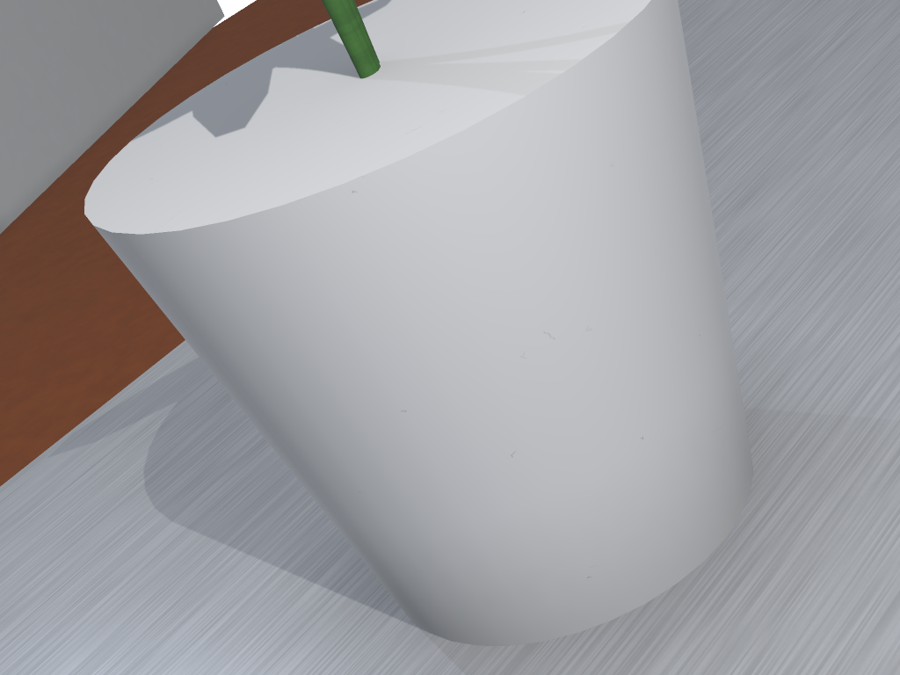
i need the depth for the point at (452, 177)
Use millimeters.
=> 259
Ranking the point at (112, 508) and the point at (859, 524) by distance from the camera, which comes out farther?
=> point at (112, 508)
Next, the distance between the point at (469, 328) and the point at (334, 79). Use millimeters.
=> 76
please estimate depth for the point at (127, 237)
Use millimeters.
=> 284
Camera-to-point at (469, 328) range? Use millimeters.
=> 276
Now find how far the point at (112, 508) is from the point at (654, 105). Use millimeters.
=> 257
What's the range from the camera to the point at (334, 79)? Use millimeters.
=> 321
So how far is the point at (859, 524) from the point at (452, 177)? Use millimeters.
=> 125
